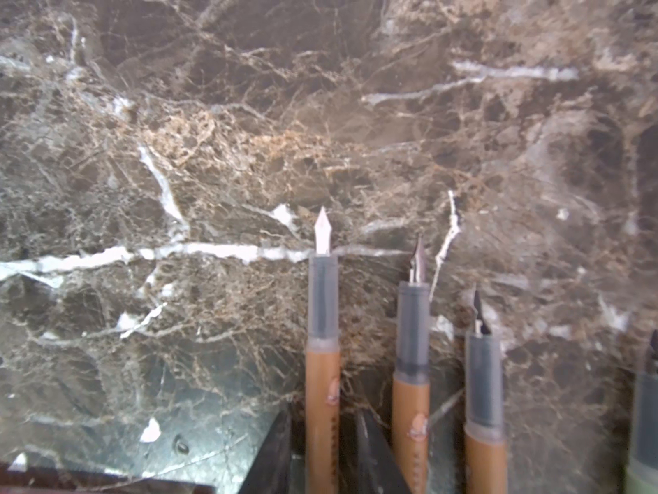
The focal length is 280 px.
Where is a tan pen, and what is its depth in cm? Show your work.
Pixel: (322, 377)
Edges: (305, 350), (340, 350)
Apparent size = 340 - 305 = 35 px
Actual size ~ 1.2 cm
Distance from the camera = focal length * actual size / apparent size = 280 * 1.2 / 35 = 9.6 cm
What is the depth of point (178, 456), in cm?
10.2
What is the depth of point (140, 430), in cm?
10.3
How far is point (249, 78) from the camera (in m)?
0.114
